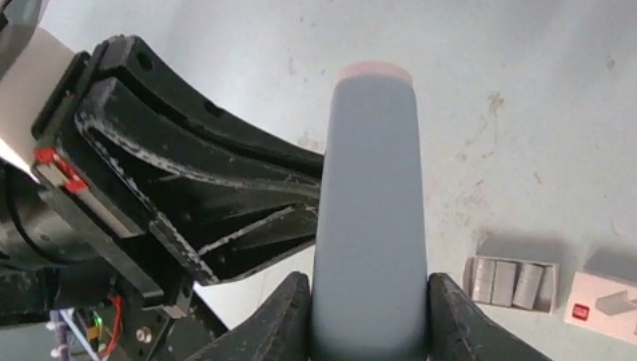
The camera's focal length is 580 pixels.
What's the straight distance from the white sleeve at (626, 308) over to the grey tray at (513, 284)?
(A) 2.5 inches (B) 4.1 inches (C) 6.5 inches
A
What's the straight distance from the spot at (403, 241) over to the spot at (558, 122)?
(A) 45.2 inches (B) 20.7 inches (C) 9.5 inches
C
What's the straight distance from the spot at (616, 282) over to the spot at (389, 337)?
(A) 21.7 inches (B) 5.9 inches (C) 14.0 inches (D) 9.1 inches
D
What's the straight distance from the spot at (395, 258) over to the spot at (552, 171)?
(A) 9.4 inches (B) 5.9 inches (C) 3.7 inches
A
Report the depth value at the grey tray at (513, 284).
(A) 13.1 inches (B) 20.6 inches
A
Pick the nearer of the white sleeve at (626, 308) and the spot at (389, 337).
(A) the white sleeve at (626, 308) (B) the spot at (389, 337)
B
